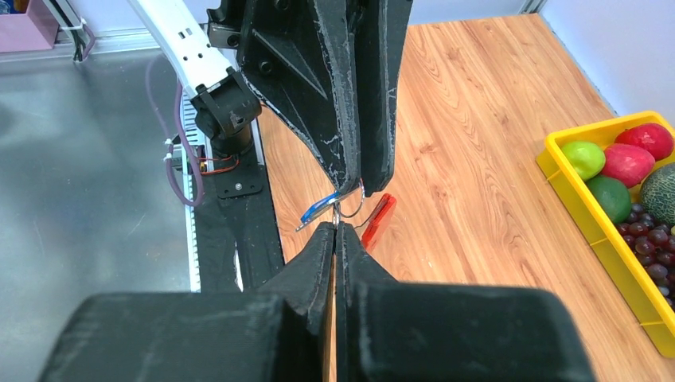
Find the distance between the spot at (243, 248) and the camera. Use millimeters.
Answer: 497 mm
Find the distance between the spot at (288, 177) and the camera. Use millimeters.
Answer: 561 mm
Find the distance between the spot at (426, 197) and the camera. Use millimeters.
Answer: 566 mm
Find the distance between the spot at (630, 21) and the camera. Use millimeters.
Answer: 655 mm
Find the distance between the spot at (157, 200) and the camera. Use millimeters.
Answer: 520 mm
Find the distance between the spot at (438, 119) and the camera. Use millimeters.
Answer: 644 mm
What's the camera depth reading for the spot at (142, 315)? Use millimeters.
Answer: 33 mm
